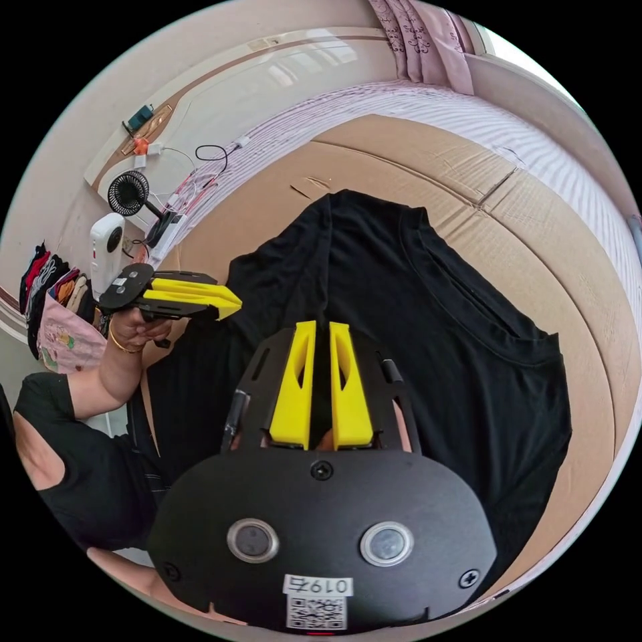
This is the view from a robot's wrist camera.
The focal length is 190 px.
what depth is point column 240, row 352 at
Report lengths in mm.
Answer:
Depth: 247 mm.
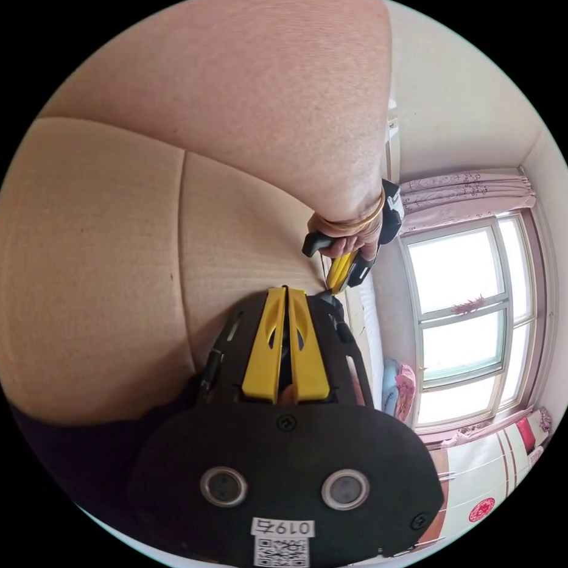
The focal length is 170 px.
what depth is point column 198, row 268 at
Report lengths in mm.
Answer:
Depth: 146 mm.
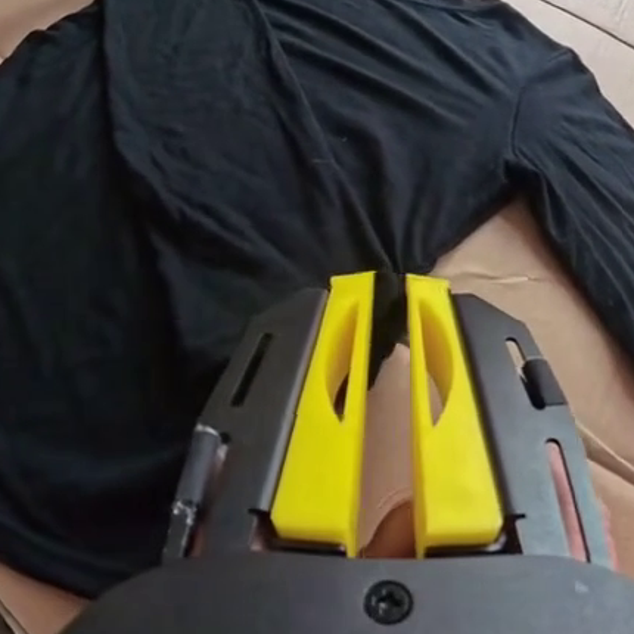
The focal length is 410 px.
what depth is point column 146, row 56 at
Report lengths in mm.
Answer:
Depth: 326 mm.
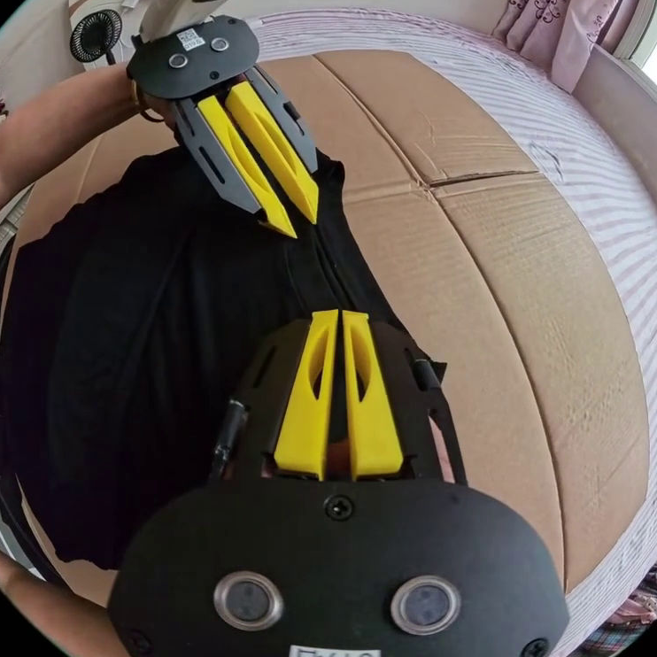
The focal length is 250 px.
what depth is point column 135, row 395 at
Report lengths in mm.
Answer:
Depth: 196 mm.
